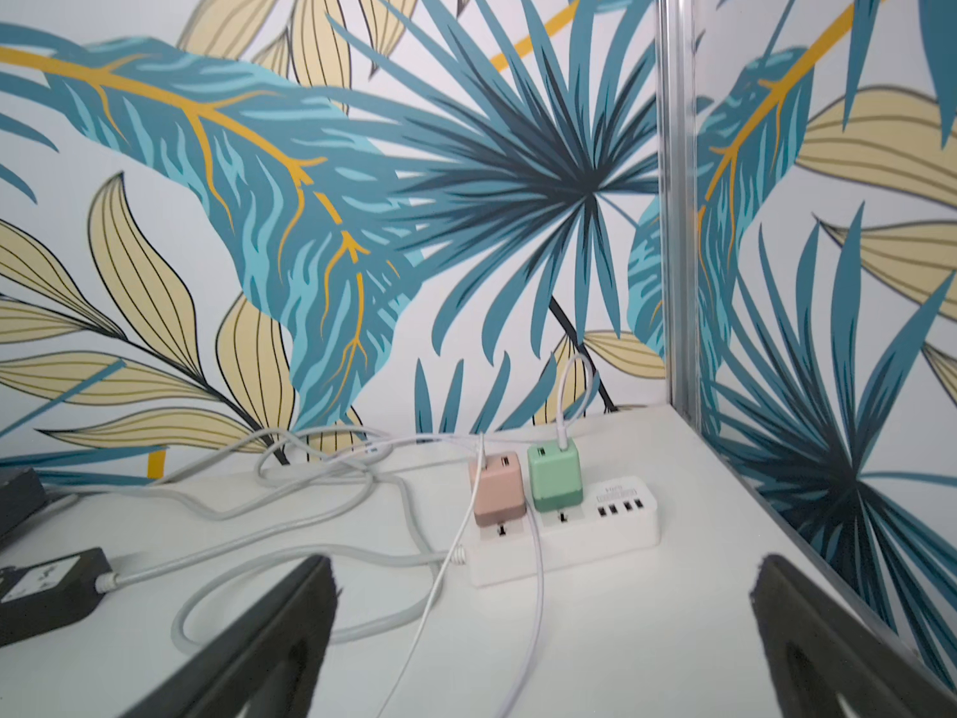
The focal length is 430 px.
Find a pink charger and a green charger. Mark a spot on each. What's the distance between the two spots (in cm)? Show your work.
Pink charger: pixel (499, 491), depth ~ 34.2 cm
Green charger: pixel (553, 475), depth ~ 34.9 cm
Offset across the image ~ 4.4 cm
Depth offset = 34.9 - 34.2 = 0.7 cm
Straight-line distance = sqrt(offset across the image**2 + depth offset**2) = sqrt(4.4**2 + 0.7**2) = 4.5 cm
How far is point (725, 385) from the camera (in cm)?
51.9
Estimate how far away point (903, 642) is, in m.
0.315
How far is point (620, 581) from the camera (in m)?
0.324
